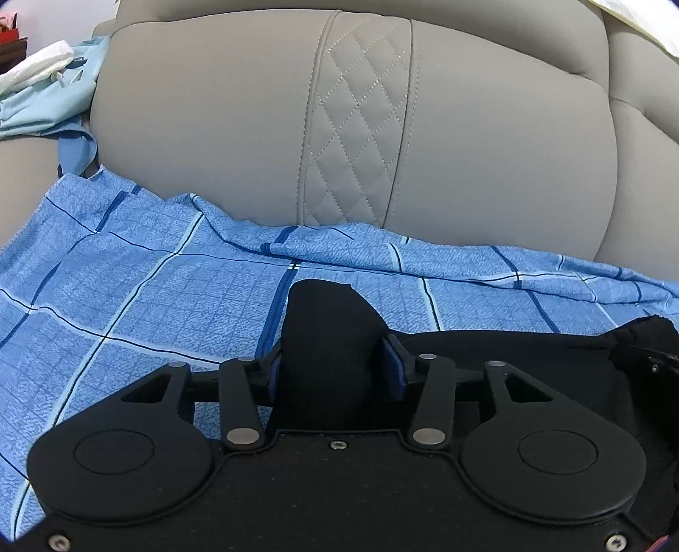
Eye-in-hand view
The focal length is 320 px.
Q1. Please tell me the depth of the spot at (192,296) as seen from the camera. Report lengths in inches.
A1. Roughly 7.9 inches from the viewpoint.

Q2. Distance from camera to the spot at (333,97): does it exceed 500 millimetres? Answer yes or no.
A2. no

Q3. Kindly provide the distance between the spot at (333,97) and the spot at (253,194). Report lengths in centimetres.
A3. Looks like 10.5 centimetres.

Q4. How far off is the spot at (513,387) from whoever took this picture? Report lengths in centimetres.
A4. Approximately 8.0 centimetres.

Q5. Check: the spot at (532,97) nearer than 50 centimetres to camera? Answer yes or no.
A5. yes

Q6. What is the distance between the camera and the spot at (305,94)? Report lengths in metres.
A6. 0.226 metres or so.

